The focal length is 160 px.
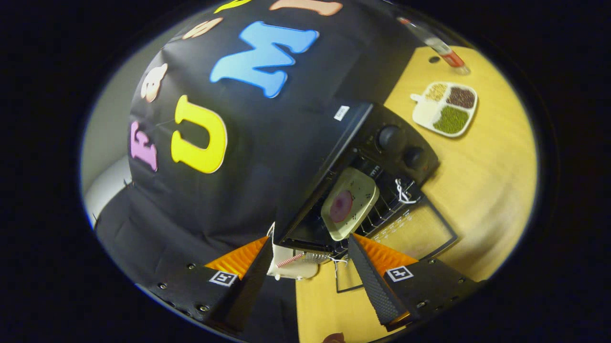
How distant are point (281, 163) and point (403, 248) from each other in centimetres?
47.7

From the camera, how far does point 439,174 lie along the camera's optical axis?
0.655 feet

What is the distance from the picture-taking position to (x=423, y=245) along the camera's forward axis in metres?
0.172

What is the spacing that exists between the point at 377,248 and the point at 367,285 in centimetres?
3.9

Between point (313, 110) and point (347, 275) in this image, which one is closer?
point (347, 275)

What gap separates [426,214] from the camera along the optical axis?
0.197 metres

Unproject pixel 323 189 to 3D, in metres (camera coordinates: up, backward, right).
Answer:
(-0.025, -0.218, 0.024)

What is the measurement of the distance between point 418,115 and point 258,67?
46.7 cm

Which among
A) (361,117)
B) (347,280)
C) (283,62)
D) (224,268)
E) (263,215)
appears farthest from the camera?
(263,215)

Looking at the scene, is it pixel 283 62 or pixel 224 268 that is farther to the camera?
pixel 283 62

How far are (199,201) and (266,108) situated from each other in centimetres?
63.5

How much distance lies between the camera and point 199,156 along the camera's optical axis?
50.5 centimetres

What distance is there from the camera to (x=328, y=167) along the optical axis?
0.199 m

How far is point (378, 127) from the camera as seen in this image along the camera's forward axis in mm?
166

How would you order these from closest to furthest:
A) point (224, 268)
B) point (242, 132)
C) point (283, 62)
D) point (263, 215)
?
point (224, 268)
point (283, 62)
point (242, 132)
point (263, 215)

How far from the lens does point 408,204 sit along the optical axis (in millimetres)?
203

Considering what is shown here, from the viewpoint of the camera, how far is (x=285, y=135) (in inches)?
18.98

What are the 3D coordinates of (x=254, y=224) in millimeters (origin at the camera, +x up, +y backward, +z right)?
(-287, -717, -269)

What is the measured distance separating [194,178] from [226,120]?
0.368 meters

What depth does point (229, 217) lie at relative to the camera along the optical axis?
68.9 cm

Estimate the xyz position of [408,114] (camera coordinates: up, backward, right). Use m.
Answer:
(0.186, -0.320, 0.274)

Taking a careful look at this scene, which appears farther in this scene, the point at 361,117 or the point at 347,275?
the point at 347,275

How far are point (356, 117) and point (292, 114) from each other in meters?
0.312
